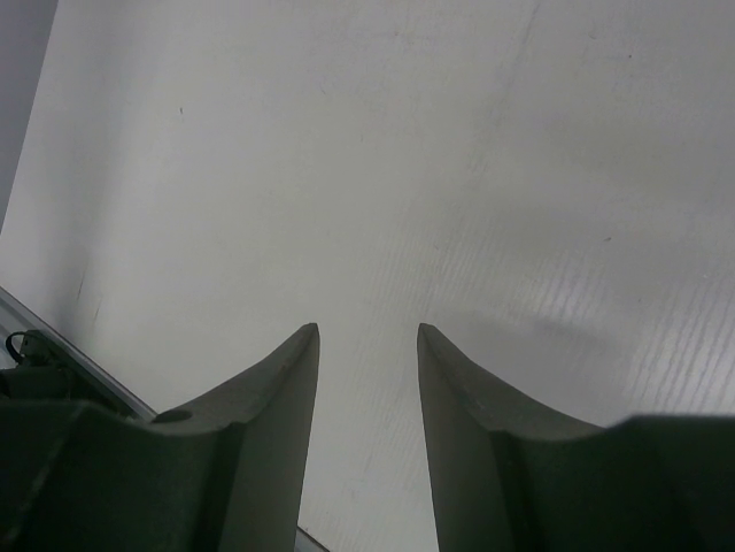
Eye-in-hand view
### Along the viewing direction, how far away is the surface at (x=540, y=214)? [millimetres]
The depth is 265 mm.

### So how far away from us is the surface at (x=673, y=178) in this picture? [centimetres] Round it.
24 cm, roughly.

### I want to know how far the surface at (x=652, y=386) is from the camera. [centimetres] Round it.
It's roughly 23 cm from the lens.

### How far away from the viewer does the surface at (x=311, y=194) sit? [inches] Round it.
The depth is 14 in.

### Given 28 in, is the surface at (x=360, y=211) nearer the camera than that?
Yes.

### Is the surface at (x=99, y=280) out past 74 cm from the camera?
No.

